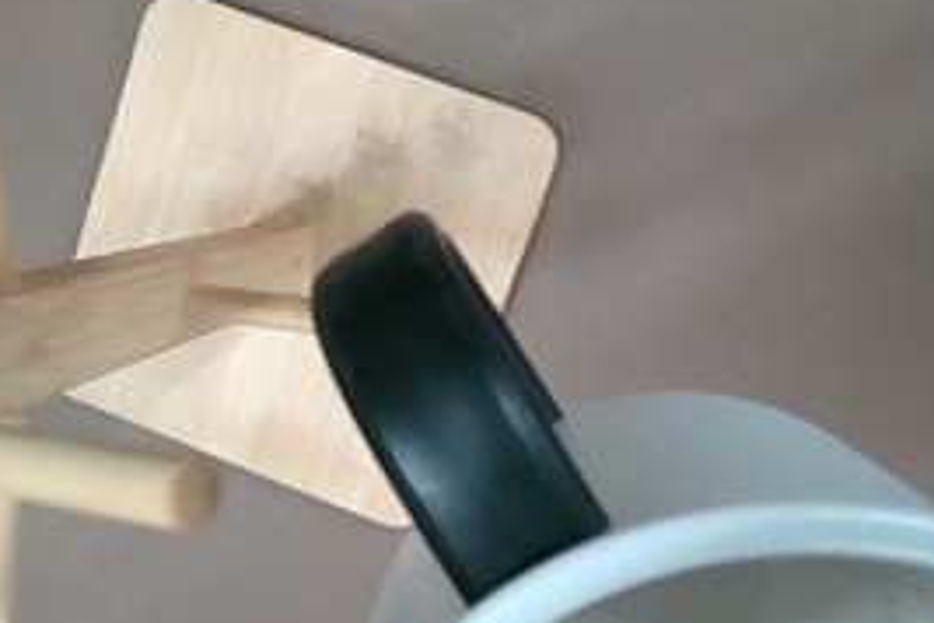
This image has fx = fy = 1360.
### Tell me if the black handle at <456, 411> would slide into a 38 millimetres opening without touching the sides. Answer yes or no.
Yes

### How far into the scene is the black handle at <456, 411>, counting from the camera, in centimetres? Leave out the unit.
12.5

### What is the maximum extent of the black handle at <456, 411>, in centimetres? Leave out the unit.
3.5

